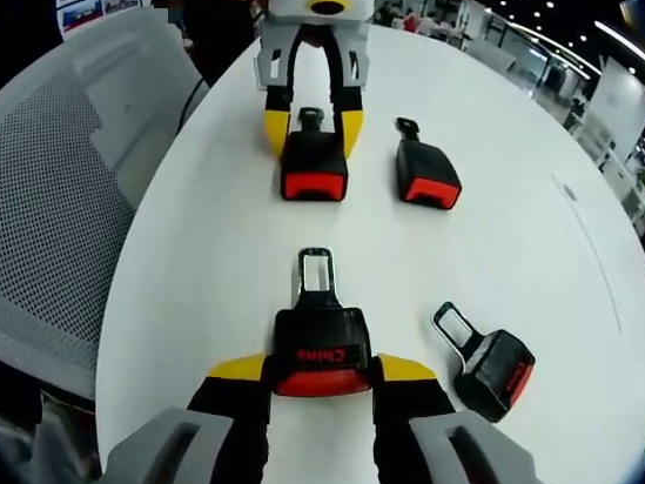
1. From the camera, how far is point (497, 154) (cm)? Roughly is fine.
29 cm
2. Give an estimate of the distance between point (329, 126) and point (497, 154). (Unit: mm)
255 mm
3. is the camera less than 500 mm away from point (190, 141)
yes
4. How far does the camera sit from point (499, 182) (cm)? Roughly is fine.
25 cm
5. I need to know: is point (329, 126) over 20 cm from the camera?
yes
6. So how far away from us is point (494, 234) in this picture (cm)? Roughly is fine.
20 cm
